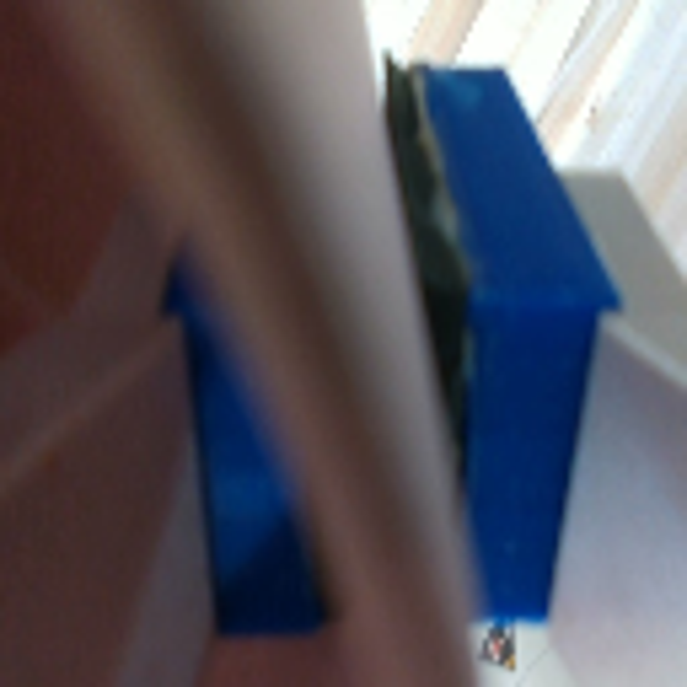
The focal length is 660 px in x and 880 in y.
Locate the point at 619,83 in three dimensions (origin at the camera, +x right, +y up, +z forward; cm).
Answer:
(21.1, 14.8, 51.3)

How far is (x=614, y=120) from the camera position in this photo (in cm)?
52.0

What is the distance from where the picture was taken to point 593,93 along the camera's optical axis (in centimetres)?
51.1

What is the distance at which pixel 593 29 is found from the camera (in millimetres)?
498

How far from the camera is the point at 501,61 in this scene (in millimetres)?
491

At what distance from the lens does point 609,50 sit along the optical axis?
505mm

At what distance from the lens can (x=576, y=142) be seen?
0.519 m

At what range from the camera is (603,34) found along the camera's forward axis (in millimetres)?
501

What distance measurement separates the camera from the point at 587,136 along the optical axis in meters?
0.519

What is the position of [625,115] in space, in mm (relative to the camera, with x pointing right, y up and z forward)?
(218, 132, 521)

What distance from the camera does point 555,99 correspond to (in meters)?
0.506
